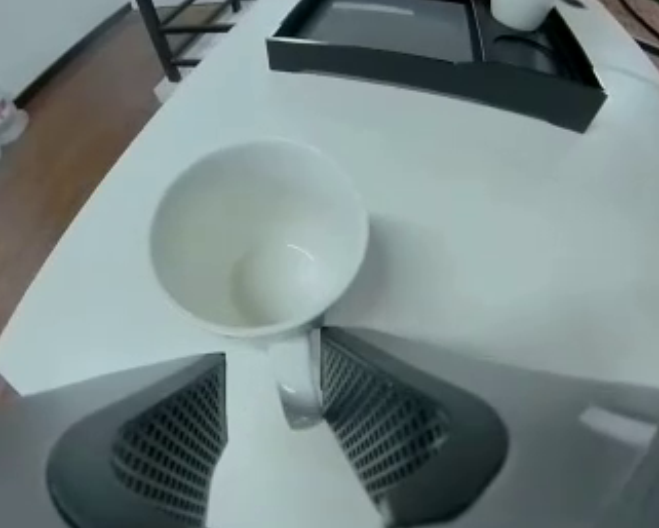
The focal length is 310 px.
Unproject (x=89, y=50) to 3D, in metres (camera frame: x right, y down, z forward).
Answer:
(-1.684, -1.466, 1.432)

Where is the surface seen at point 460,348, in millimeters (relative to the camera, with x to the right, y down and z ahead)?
(61, 40, 147)

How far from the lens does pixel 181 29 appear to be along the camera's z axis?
0.88 meters

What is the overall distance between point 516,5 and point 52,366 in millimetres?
452

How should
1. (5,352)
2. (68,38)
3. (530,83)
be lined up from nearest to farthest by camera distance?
(5,352) < (530,83) < (68,38)

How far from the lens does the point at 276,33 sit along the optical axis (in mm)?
214

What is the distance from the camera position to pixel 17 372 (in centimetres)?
12.2

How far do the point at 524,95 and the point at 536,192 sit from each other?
0.256 feet

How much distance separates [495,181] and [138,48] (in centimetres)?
222.8

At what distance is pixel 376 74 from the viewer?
0.21 meters

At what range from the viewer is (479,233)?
0.17 m

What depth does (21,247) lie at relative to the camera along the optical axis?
34.52 inches

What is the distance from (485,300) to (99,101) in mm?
1871

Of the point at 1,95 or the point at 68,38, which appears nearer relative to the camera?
the point at 1,95

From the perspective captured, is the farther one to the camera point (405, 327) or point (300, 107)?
point (300, 107)

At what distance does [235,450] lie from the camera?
12.5cm

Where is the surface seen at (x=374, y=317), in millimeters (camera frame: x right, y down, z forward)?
(21, 25, 151)

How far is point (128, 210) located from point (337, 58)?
0.19 meters

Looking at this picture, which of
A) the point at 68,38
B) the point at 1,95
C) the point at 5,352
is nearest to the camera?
the point at 5,352

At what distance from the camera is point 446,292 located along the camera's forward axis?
0.16 m

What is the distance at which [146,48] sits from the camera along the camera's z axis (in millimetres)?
1419

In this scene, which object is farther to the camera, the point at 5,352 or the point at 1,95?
the point at 1,95

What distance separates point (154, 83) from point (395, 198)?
5.561ft
